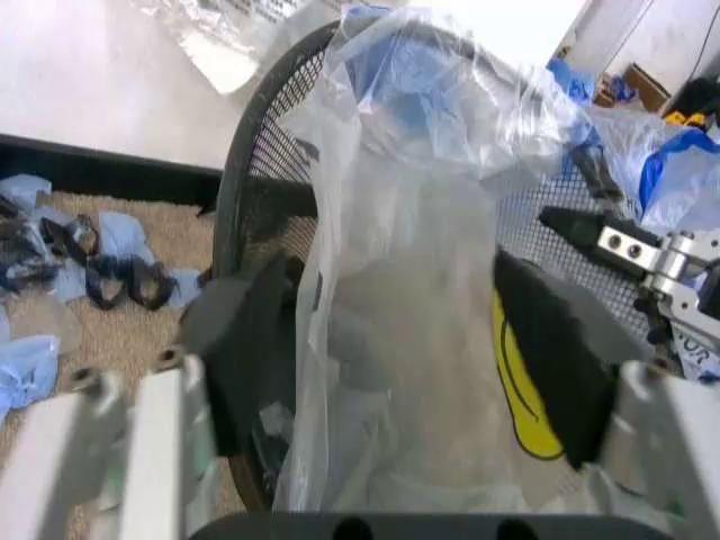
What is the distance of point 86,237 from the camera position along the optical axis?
417mm

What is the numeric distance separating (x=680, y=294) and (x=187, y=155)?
1.684 ft

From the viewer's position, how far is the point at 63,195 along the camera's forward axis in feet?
1.430

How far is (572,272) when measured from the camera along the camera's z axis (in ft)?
0.775

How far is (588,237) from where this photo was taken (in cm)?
21.9

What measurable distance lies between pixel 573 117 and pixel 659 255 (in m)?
0.076

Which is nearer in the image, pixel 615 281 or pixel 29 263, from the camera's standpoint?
pixel 615 281

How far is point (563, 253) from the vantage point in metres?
0.238

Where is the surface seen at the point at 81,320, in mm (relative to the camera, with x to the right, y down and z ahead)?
(-290, 39, 378)

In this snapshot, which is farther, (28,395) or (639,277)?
(28,395)

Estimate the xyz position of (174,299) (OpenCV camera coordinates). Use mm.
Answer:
(-221, 27, 439)

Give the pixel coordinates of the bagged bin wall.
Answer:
(264,146)

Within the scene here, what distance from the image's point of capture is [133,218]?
1.469 ft

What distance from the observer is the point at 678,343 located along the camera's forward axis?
0.637 feet

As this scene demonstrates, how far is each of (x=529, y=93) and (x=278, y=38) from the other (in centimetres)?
25.7

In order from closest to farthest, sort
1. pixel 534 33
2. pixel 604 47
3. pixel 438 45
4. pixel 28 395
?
pixel 438 45 → pixel 28 395 → pixel 534 33 → pixel 604 47

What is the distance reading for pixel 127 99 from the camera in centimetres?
41.7

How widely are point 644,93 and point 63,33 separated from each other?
3.882 metres
